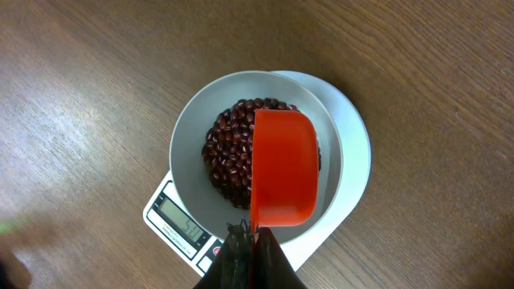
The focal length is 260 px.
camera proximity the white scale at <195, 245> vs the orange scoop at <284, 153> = The orange scoop
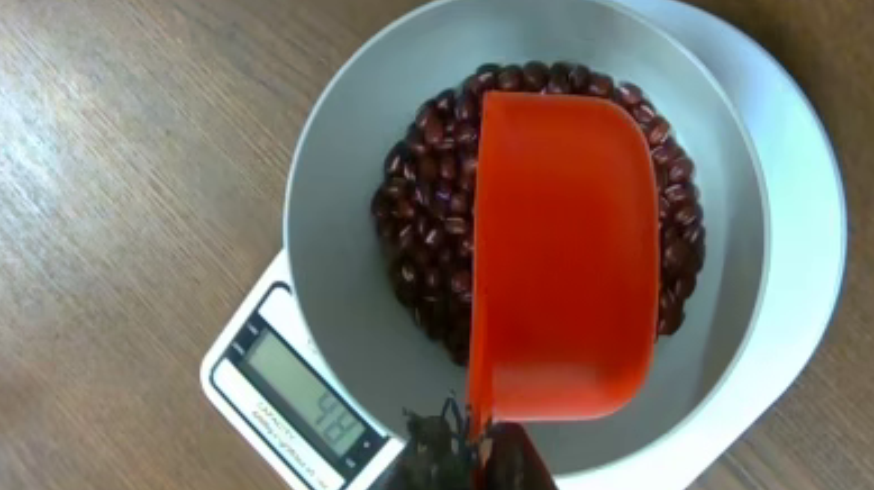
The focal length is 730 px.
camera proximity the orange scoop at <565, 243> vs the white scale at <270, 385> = The orange scoop
